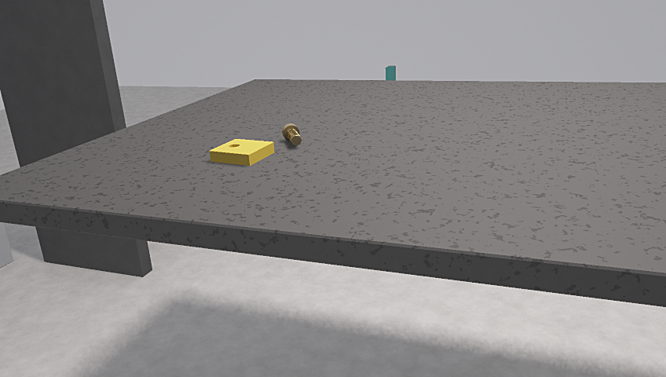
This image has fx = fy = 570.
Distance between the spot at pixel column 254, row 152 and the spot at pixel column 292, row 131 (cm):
9.3
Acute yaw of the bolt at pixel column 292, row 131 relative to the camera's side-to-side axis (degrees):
77
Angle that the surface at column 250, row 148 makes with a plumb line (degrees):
89
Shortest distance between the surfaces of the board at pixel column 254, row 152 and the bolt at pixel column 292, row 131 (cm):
2.6
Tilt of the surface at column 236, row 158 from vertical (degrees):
0
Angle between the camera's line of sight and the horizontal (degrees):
20
